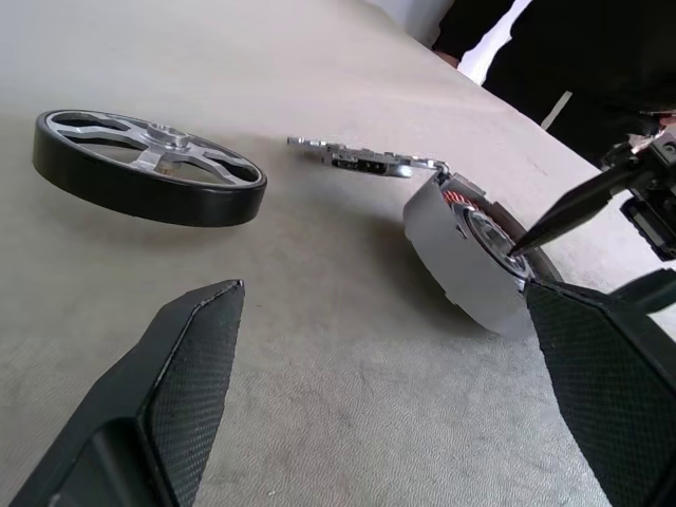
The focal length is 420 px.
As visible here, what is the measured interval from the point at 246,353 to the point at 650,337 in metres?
0.11

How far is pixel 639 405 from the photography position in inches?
2.50

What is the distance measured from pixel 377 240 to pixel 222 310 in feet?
0.46

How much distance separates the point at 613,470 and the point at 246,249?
14.6cm

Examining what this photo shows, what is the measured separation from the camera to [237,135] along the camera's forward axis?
24.3 cm

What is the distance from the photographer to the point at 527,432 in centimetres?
16.6

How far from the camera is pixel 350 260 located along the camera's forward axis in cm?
20.2

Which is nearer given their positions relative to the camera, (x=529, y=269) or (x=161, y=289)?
(x=161, y=289)

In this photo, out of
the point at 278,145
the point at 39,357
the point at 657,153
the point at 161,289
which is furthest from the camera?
the point at 278,145

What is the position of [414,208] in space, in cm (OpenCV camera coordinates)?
(3.6, -2.3, 20.1)

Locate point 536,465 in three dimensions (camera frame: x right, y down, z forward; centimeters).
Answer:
(7.4, 7.9, 15.6)

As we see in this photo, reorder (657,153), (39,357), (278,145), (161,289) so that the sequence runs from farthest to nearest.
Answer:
(278,145), (657,153), (161,289), (39,357)

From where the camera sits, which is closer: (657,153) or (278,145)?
(657,153)

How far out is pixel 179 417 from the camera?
66 mm

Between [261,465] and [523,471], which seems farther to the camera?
[523,471]

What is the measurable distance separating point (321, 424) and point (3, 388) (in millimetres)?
89

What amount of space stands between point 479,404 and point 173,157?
0.505ft

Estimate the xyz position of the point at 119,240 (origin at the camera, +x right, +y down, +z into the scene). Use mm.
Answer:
(-82, -6, 155)

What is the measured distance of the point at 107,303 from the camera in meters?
0.14

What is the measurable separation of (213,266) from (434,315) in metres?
0.10

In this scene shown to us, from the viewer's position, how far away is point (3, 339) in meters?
0.11

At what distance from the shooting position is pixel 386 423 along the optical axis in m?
0.15

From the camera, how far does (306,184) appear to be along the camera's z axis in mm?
233
